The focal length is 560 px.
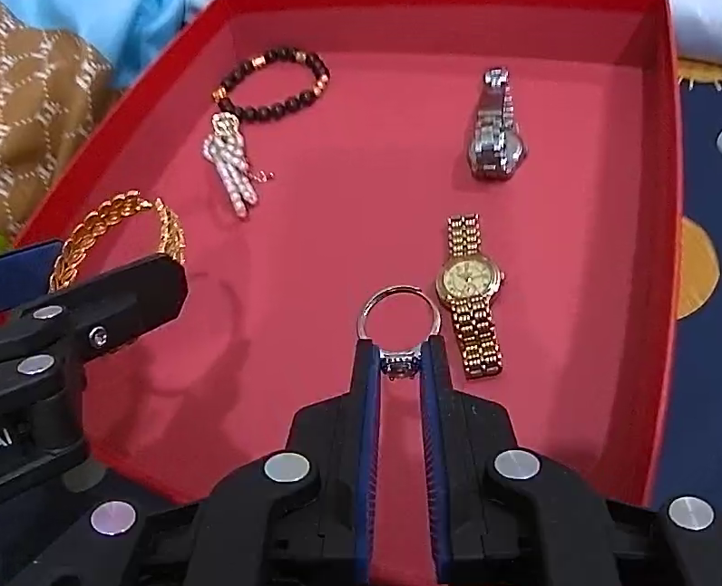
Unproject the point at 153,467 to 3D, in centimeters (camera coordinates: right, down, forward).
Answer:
(-7.7, 6.7, 19.3)

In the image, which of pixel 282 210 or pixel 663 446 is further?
pixel 282 210

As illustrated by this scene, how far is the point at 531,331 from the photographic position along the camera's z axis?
183 mm

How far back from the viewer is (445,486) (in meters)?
0.080

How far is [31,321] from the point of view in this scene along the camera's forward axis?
102 millimetres

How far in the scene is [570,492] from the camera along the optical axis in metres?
0.072

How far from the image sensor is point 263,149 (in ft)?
0.882

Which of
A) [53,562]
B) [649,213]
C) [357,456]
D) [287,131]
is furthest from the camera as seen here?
[287,131]

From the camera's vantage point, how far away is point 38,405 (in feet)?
0.293

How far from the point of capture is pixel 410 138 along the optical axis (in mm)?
246

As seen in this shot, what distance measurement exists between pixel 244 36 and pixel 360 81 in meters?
0.084

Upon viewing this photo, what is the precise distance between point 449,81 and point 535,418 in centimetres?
17.1

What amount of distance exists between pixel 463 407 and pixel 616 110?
0.186 meters

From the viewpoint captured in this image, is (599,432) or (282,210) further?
(282,210)

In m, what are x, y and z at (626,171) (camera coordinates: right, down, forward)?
(0.106, -0.047, 0.204)

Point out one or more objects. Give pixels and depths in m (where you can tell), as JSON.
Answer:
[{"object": "dark bead bracelet", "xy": [271, 88]}, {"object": "thin silver ring", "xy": [395, 314]}, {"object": "silver watch", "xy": [495, 142], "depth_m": 0.214}, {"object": "gold watch", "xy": [471, 296], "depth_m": 0.188}]

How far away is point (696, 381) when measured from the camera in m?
0.157

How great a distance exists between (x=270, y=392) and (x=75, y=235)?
0.089 m
